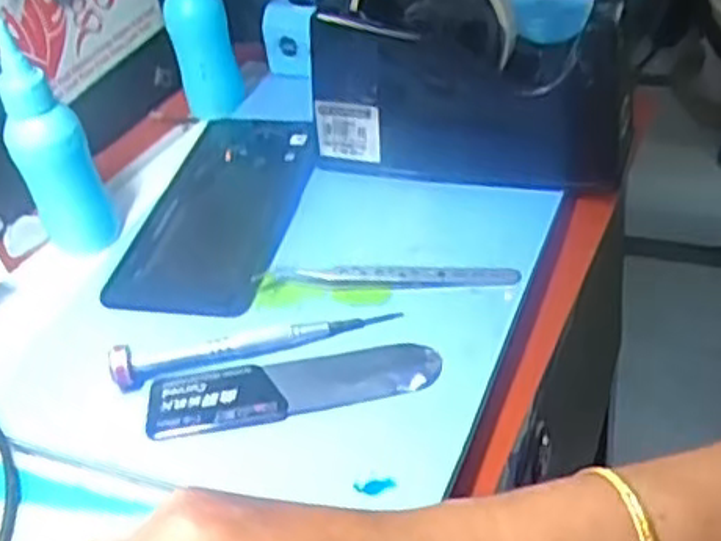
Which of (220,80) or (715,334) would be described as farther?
(715,334)

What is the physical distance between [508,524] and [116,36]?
0.400 m

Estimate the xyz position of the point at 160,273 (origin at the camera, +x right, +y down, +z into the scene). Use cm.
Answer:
(-9.6, 0.2, 43.8)

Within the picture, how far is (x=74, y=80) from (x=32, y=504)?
0.265m

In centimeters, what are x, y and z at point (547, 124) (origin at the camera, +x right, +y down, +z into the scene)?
(9.6, -7.5, 46.0)

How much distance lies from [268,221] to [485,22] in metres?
0.146

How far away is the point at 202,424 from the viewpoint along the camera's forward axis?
363 mm

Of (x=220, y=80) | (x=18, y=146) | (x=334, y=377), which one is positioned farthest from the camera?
(x=220, y=80)

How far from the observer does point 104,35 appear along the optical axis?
530 millimetres

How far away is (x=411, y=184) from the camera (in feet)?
1.562

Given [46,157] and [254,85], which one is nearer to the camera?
[46,157]

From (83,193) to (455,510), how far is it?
0.895 feet

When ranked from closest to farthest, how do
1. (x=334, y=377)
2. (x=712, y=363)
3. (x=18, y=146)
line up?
(x=334, y=377), (x=18, y=146), (x=712, y=363)

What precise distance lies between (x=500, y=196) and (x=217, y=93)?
0.643 feet

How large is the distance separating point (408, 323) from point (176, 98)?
0.264 meters

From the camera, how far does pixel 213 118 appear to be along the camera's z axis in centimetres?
55.9

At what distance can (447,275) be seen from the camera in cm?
40.5

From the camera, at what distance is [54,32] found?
49.7 cm

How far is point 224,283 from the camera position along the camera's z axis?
42.3 centimetres

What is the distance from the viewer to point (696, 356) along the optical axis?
1441 mm

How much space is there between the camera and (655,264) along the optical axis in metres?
1.645

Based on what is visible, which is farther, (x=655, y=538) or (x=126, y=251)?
(x=126, y=251)

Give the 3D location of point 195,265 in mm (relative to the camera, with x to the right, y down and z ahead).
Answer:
(-80, -2, 438)
